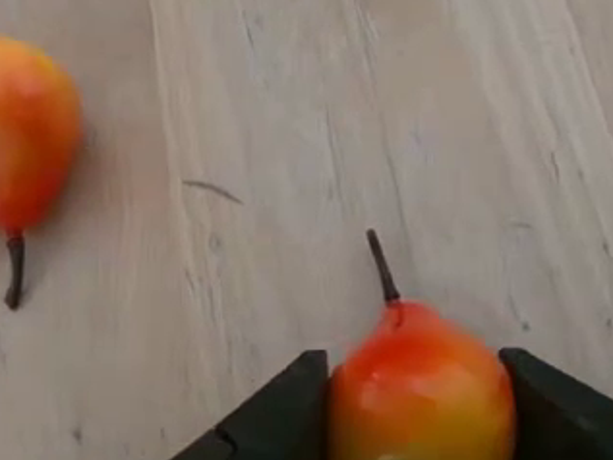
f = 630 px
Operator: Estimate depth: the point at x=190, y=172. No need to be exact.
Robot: 0.14 meters
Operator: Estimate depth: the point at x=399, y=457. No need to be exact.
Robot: 0.09 meters
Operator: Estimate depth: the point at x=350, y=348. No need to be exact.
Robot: 0.12 meters
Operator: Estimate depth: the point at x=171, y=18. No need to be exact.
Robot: 0.15 meters
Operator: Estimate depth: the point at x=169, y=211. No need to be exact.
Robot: 0.13 meters
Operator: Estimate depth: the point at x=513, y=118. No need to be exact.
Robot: 0.13 meters
